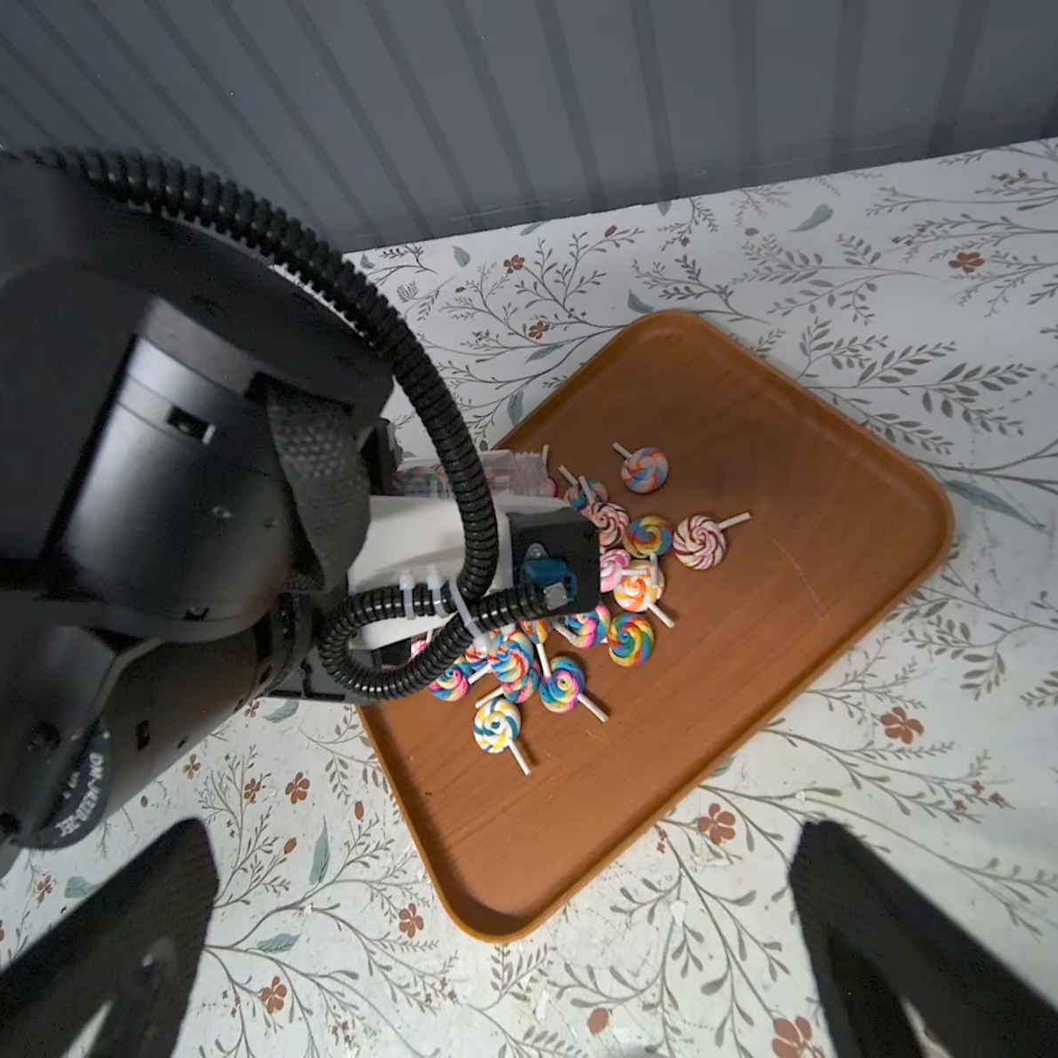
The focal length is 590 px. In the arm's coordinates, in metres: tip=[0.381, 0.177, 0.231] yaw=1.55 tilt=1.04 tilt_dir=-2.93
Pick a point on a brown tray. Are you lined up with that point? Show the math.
Brown tray: at (841, 541)
Spot straight below the gripper: (688, 883)
Gap right in the image ≈ 0.094 m
Gap up in the image ≈ 0.137 m
Image right, in the arm's axes = (cos(yaw), sin(yaw)) = (cos(1.55), sin(1.55)) = (0.021, 1.000)
Image up, in the arm's axes = (-sin(yaw), cos(yaw)) = (-1.000, 0.021)
Move = gap right × image right + gap up × image up = 0.094 × (0.021, 1.000) + 0.137 × (-1.000, 0.021) = (-0.135, 0.097) m
Target = tip + move = (0.381, 0.177) + (-0.135, 0.097) = (0.246, 0.274) m
Distance to move = √((-0.135)² + 0.097²) = 0.166 m
Lined up (within 0.02 m)? 0.166 ≥ 0.02, so no
